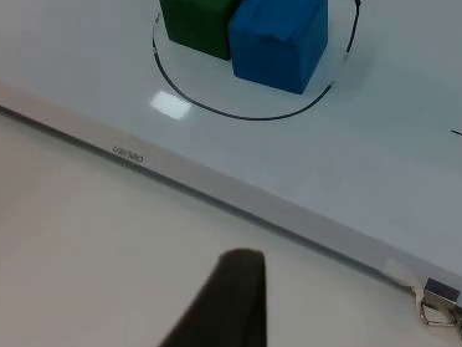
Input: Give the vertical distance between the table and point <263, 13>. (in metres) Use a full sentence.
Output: Point <263, 13> is 0.055 meters above the table.
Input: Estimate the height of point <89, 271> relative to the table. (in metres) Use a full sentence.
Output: Measured up from the table, point <89, 271> is at 0.000 meters.
